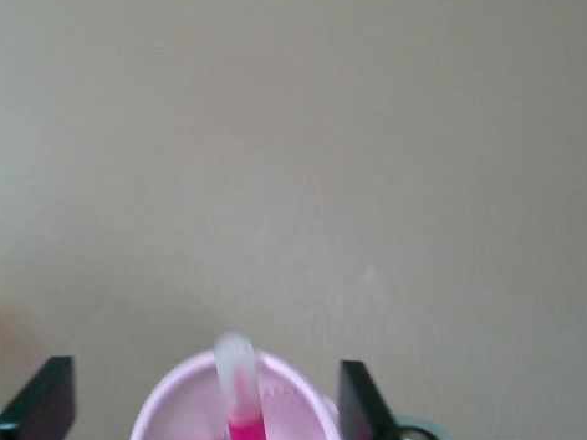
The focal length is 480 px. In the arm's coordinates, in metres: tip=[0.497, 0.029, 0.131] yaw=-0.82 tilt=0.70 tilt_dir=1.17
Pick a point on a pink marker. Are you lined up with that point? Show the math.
Pink marker: at (246, 436)
Where the gripper would land if lowered vertically: (242, 408)
Gap right in the image ≈ -0.002 m
Gap up in the image ≈ -0.009 m
Image right, in the arm's axes = (cos(yaw), sin(yaw)) = (cos(-0.82), sin(-0.82)) = (0.682, -0.731)
Image up, in the arm's axes = (-sin(yaw), cos(yaw)) = (0.731, 0.682)
Move = gap right × image right + gap up × image up = -0.002 × (0.682, -0.731) + (-0.009) × (0.731, 0.682) = (-0.008, -0.005) m
New position = tip + move = (0.497, 0.029) + (-0.008, -0.005) = (0.489, 0.024) m
Length of the move = √((-0.008)² + (-0.005)²) = 0.009 m
Lined up (within 0.02 m)? 0.009 < 0.02, so yes
